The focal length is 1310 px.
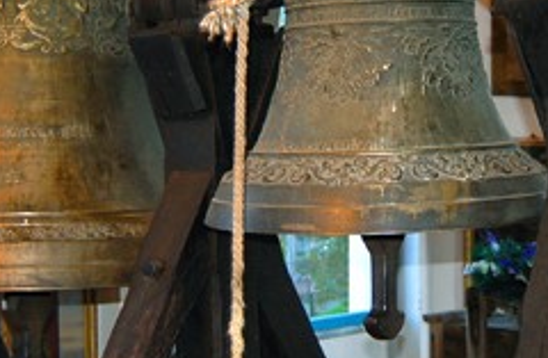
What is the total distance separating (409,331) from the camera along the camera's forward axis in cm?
544

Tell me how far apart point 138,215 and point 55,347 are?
1640 millimetres

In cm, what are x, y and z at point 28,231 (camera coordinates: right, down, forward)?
(-35, 7, 190)

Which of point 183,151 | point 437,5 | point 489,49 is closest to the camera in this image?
point 437,5

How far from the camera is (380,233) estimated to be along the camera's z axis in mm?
1561

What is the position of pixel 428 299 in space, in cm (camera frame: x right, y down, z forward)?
(66, 52, 561)

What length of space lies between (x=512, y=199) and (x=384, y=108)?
7.6 inches

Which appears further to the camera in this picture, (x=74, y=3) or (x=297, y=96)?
(x=74, y=3)

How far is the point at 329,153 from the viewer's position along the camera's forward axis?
161cm

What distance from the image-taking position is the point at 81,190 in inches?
78.6

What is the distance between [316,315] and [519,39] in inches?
141

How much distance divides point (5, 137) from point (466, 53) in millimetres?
727

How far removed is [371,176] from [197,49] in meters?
0.46

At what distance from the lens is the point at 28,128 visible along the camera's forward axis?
202 cm

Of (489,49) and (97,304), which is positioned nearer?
(97,304)

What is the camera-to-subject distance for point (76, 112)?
2061 millimetres

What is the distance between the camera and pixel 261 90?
2.01 meters

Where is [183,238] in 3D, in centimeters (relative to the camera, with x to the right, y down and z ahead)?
(-13, 9, 192)

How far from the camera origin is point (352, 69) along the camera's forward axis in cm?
166

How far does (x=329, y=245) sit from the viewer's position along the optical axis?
5263mm

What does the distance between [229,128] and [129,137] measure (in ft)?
0.72

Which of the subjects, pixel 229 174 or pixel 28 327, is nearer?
pixel 229 174

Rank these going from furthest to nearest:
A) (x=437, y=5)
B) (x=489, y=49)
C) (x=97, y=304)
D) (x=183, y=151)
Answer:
(x=489, y=49) > (x=97, y=304) > (x=183, y=151) > (x=437, y=5)
